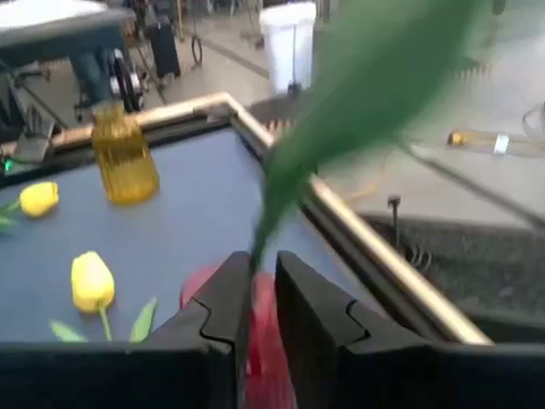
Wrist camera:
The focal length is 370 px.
If this photo were printed on thin paper and viewed from the back against a light, which side would the tulip stem at pixel x=103, y=311 be on, left or right?
right
Which side of the green leaf at pixel x=144, y=323 do I put my fingers on to slide it farther from the gripper, right or left, in the camera view?
right
